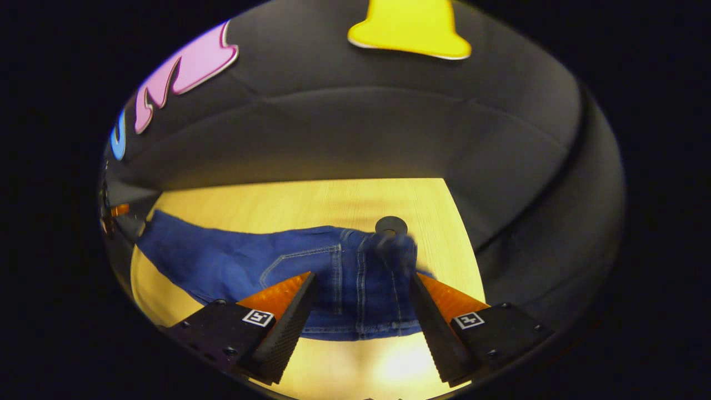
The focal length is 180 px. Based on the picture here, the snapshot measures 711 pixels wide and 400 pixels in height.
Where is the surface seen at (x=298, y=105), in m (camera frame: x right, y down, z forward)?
(-0.079, -0.151, 0.197)

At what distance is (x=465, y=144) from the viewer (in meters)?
0.244

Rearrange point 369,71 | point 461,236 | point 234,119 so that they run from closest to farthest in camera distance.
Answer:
point 369,71 < point 234,119 < point 461,236

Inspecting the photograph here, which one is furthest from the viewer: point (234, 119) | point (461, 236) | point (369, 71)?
point (461, 236)

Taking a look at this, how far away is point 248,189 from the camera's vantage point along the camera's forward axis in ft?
1.186

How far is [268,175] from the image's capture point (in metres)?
0.336

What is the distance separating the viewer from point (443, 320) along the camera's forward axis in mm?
65

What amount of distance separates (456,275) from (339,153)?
11.91 inches

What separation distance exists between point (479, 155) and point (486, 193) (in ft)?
0.480

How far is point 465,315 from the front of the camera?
60mm

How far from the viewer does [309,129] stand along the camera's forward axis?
0.235 m

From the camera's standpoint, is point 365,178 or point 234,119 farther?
point 365,178

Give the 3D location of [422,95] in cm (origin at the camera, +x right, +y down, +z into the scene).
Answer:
(8.5, -16.0, 17.8)

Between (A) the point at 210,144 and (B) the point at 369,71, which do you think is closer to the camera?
(B) the point at 369,71

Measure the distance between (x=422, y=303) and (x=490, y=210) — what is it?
0.448m

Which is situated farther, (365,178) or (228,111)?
(365,178)

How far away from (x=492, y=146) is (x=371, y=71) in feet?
0.808

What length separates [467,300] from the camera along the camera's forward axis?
0.258 ft

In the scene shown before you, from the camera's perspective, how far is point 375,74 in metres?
0.157

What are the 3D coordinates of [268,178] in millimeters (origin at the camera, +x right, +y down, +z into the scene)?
(-189, -63, 346)

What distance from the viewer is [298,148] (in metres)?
0.270

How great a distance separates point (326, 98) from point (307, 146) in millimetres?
101

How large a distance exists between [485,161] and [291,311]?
1.253 feet
